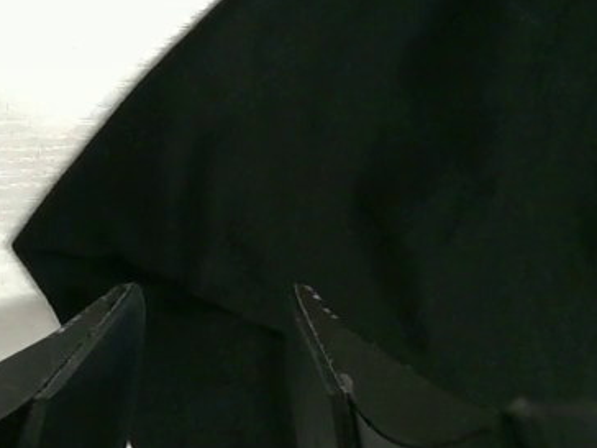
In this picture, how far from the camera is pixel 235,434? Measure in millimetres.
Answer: 192 millimetres
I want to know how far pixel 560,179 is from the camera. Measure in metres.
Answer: 0.231 metres
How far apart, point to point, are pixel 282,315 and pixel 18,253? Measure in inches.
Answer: 3.0 inches
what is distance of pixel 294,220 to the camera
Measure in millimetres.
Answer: 180 millimetres
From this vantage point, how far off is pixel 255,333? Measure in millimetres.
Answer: 187 millimetres
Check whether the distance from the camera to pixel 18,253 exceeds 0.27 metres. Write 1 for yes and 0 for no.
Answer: 0
